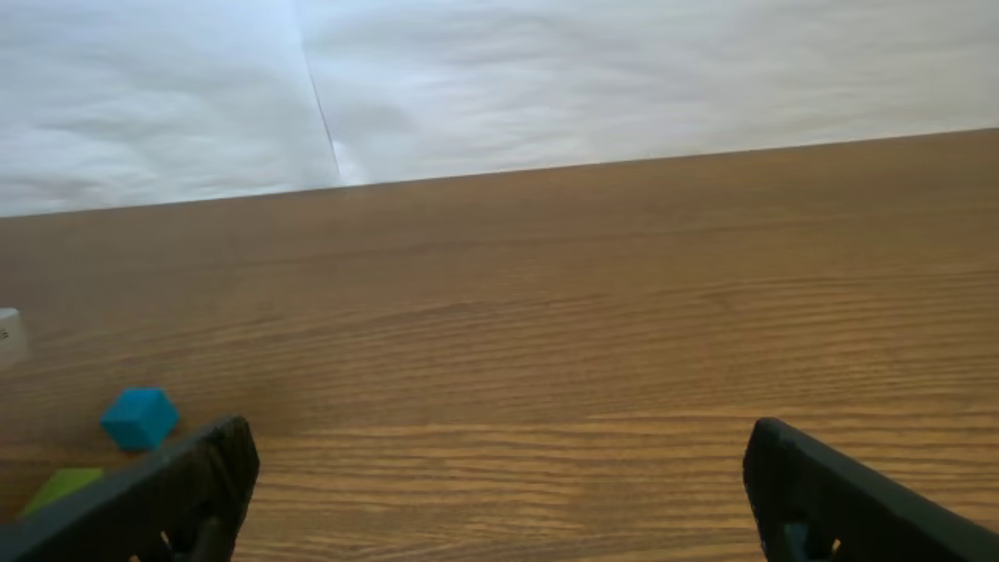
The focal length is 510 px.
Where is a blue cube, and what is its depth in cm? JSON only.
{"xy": [141, 419], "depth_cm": 31.3}
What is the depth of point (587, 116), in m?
0.582
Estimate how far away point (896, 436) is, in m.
0.270
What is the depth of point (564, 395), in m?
0.320
